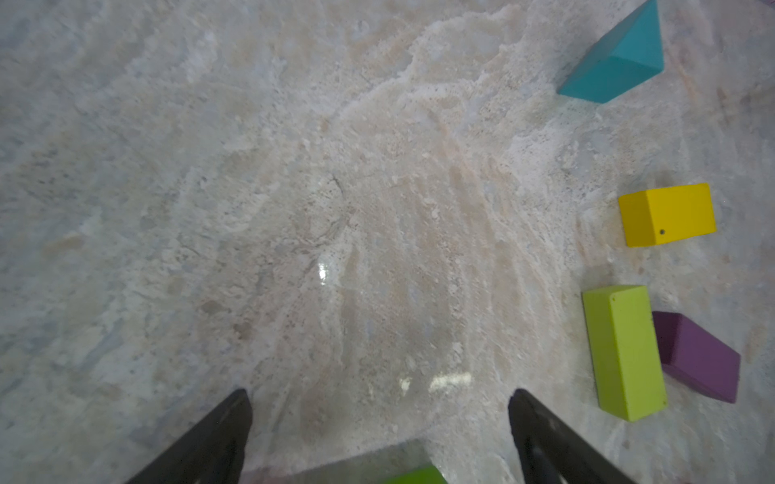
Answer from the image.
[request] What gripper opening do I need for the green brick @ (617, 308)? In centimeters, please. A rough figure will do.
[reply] Somewhere near 3 cm.
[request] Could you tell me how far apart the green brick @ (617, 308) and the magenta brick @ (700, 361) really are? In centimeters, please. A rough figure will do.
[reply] Just about 7 cm.
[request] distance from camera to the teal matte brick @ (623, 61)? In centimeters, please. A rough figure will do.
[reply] Its depth is about 14 cm.
